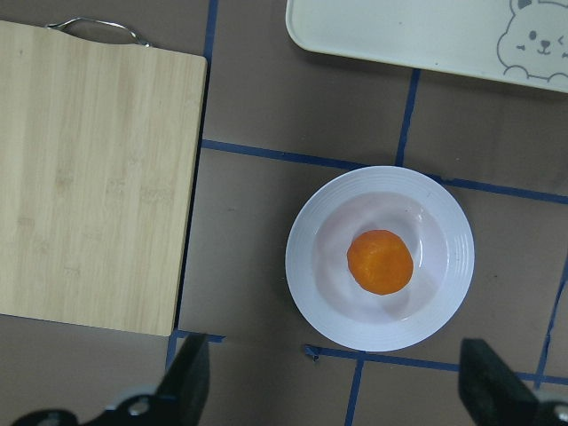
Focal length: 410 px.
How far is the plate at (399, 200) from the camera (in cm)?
48.7
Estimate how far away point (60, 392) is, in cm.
51.8
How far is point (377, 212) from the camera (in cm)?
49.6
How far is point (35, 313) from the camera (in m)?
0.489
